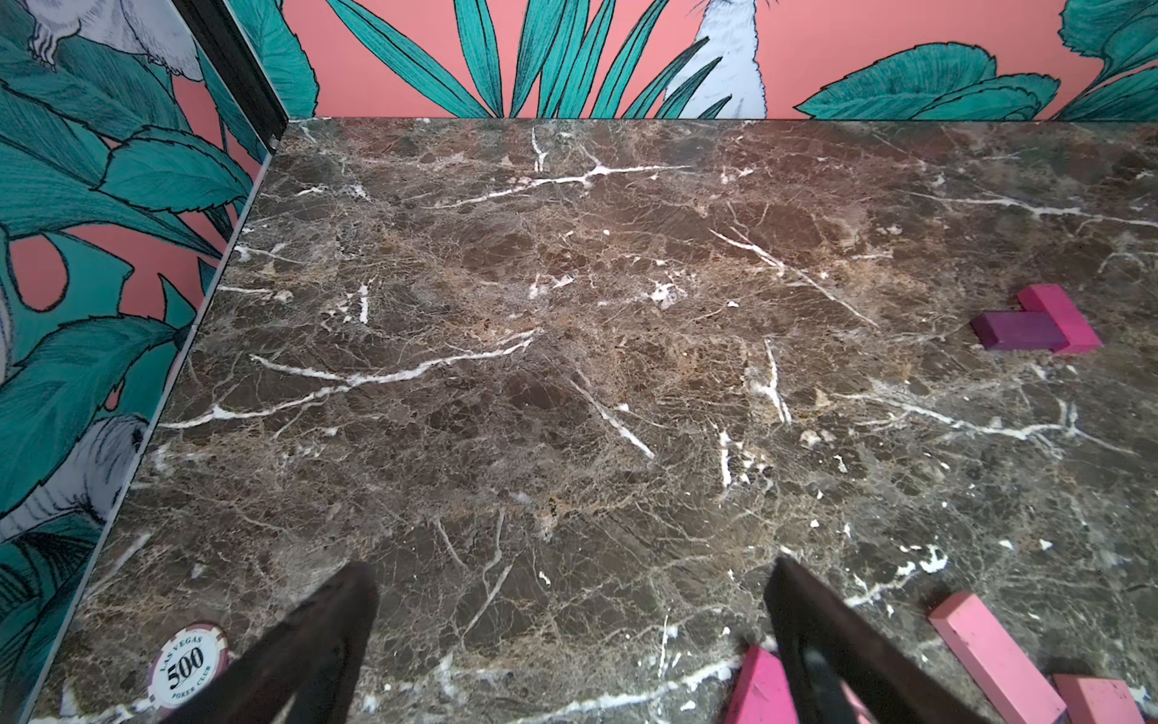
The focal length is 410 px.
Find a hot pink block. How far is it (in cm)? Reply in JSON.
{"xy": [1027, 702], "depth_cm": 23.1}
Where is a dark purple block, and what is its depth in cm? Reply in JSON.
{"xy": [1007, 330], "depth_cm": 34.8}
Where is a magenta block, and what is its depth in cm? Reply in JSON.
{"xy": [1043, 297], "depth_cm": 36.5}
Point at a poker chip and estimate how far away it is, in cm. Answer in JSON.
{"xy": [190, 662], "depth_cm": 23.4}
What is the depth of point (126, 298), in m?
0.330
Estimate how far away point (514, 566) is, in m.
0.264
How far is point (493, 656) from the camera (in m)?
0.242
